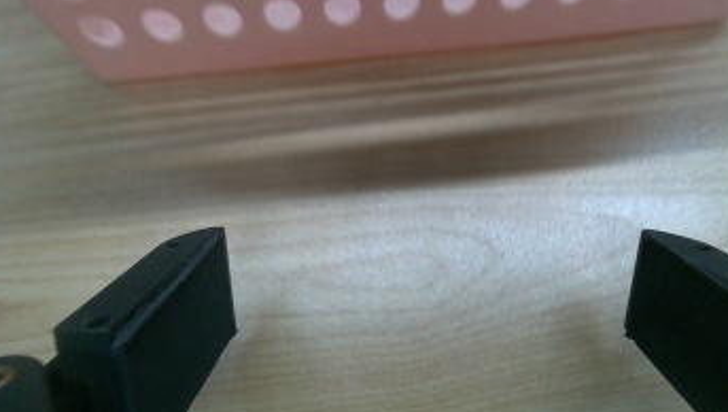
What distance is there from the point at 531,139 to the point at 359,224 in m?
0.05

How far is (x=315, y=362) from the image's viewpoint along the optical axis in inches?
4.12

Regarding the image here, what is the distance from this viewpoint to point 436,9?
4.76 inches

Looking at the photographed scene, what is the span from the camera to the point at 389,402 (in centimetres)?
10.0

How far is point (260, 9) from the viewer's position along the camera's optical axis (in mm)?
117

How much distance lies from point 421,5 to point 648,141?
7.2 centimetres

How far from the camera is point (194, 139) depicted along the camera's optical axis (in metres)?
0.13

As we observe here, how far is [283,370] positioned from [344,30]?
0.09 metres

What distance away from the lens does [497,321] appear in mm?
105

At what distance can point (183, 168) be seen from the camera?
129mm

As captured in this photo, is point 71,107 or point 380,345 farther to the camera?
point 71,107

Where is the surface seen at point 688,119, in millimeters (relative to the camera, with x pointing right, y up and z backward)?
(92, 24, -125)

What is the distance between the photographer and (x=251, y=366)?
0.10 metres

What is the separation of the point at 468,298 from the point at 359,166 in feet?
0.15

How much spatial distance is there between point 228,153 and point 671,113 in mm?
126

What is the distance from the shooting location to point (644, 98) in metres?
0.13

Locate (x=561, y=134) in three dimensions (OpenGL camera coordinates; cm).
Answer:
(5.5, 2.0, -12.5)

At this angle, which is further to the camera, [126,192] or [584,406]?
[126,192]

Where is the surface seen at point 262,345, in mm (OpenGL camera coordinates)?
(-24, -32, -107)

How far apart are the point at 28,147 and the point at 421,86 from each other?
113 millimetres

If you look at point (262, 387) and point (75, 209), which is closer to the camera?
point (262, 387)
